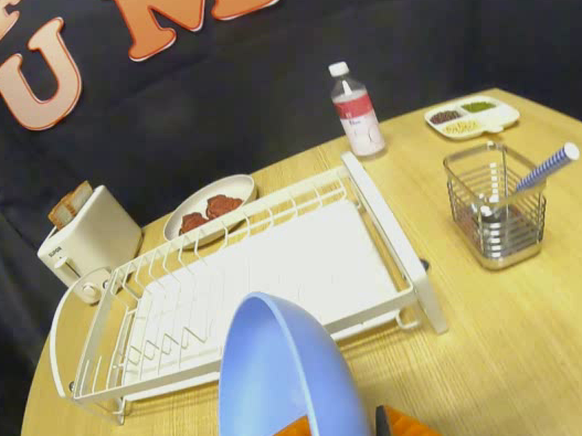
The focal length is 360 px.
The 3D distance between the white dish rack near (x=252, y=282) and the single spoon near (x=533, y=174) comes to 0.331 meters.
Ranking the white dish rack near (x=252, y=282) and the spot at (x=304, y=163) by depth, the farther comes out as the spot at (x=304, y=163).
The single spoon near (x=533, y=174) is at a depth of 0.230 meters.
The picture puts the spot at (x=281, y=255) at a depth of 0.455 meters.
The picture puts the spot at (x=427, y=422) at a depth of 0.198 meters.
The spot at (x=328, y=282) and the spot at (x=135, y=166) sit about 0.650 meters from each other.
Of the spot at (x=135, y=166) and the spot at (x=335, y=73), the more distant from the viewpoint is the spot at (x=135, y=166).
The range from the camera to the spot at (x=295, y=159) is 0.744 meters.
